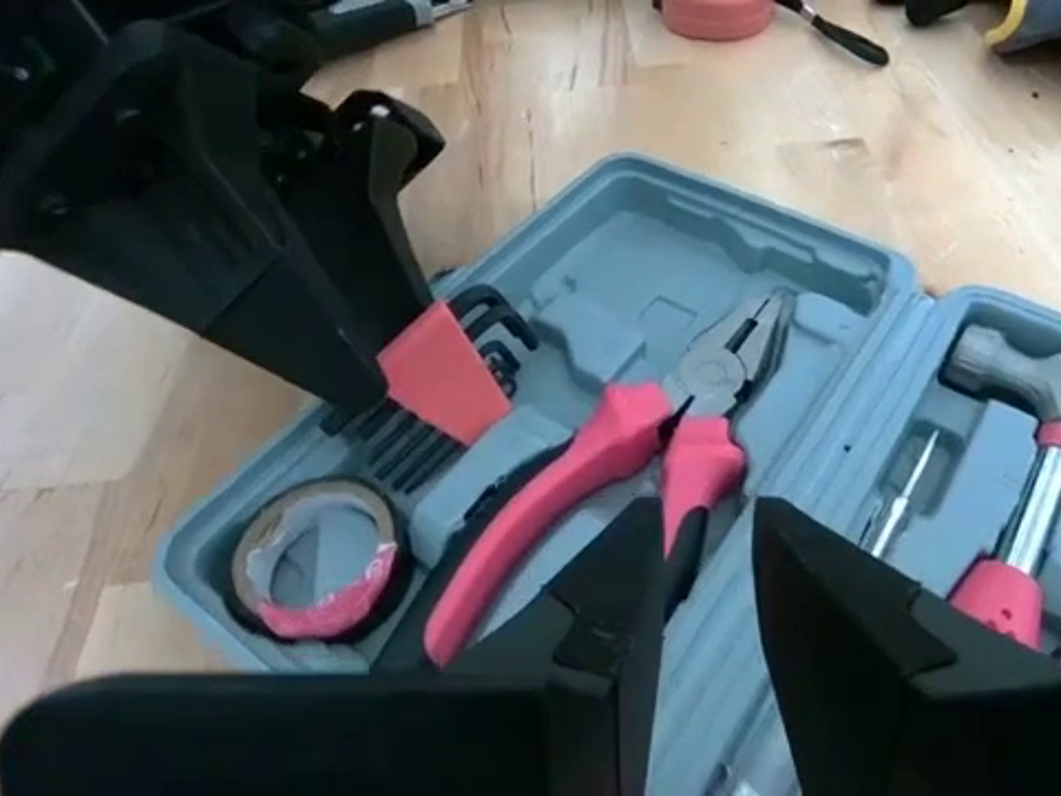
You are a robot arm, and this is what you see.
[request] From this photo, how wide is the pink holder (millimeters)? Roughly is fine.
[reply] 24 millimetres.
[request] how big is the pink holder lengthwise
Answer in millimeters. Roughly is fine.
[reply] 36 millimetres.
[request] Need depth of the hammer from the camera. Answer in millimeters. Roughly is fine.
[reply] 184 millimetres.
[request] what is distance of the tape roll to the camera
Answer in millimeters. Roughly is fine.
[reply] 184 millimetres.
